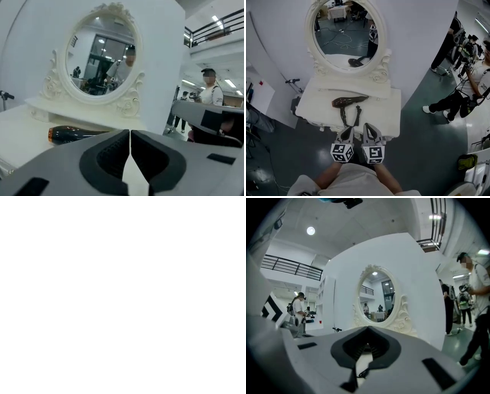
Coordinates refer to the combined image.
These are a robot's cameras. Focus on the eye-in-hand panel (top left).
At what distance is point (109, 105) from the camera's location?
0.541 meters

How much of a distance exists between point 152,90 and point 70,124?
0.576 meters

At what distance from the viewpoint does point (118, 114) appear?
21.91 inches

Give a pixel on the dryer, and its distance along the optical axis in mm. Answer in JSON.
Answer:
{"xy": [73, 134], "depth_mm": 311}

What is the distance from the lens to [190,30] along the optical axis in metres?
2.201

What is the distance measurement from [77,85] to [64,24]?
1.398 feet

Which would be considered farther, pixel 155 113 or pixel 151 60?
pixel 155 113

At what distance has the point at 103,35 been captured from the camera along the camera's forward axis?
48.9cm

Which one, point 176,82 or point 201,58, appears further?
point 201,58

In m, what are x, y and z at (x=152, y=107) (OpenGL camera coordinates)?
(0.218, -0.075, -0.604)

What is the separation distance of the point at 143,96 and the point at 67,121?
513 mm

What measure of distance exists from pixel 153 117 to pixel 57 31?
0.919 metres

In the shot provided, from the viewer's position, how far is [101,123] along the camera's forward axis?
1.434ft

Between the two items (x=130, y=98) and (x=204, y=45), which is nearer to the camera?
(x=130, y=98)

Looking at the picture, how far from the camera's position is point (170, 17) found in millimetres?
493

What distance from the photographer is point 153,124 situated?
0.634 metres

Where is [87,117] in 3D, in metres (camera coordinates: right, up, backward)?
(-0.186, -0.106, -0.456)

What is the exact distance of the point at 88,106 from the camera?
0.521m
